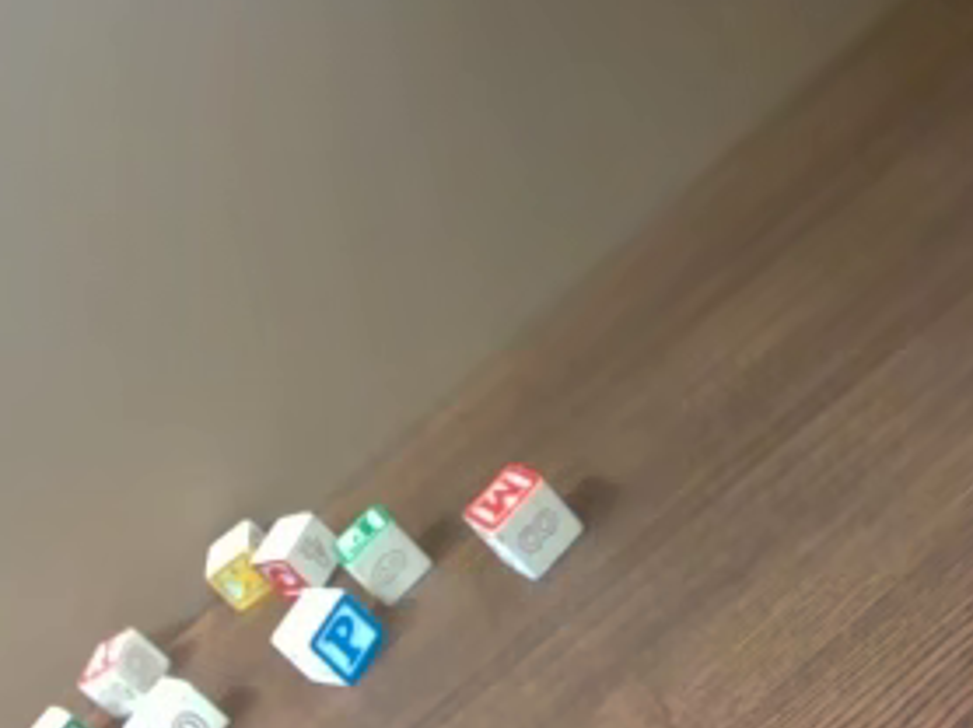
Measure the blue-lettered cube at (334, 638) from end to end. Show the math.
Real span: about 4.1 cm
Opposite edges: (291, 608), (368, 662)
Span in pixels = sqrt((368 - 291)^2 + (662 - 608)^2) = 94 px
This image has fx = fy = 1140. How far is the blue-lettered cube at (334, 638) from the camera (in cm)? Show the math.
Depth = focal length * real span / span in pixels = 1140 * 4.1 / 94 = 49.7 cm
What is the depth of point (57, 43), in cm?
55.6
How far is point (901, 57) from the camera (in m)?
0.610
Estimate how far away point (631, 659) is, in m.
0.385
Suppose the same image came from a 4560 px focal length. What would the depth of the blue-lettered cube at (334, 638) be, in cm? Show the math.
Depth = focal length * real span / span in pixels = 4560 * 4.1 / 94 = 198.9 cm
